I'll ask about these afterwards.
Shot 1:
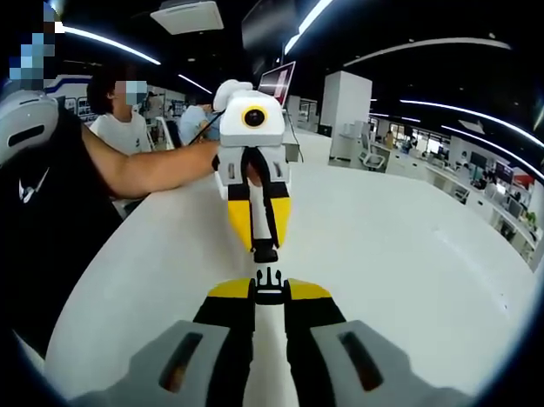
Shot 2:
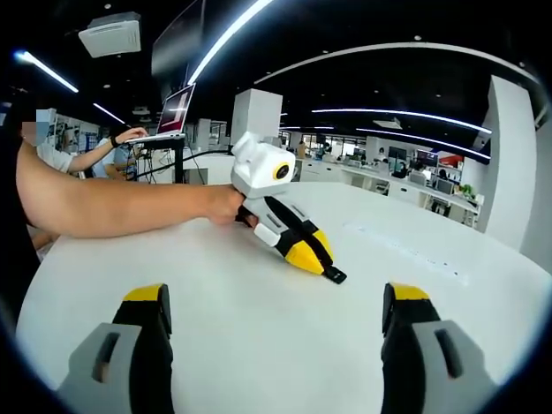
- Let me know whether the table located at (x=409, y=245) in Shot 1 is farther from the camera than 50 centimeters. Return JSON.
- {"answer": false}
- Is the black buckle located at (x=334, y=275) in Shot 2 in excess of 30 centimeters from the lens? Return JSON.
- {"answer": false}
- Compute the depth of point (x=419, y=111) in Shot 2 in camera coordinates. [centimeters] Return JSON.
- {"answer_cm": 307.7}
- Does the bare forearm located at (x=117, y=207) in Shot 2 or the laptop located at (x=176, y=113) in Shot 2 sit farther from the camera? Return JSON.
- {"answer": "laptop"}
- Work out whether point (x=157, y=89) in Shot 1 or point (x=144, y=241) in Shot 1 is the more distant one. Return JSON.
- {"answer": "point (x=157, y=89) in Shot 1"}
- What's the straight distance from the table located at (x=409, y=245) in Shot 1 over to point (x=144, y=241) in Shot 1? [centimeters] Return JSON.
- {"answer_cm": 40.0}
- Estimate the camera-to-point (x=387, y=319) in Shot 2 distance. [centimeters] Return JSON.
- {"answer_cm": 7.3}
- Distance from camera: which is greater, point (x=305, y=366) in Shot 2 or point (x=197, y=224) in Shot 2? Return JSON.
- {"answer": "point (x=197, y=224) in Shot 2"}
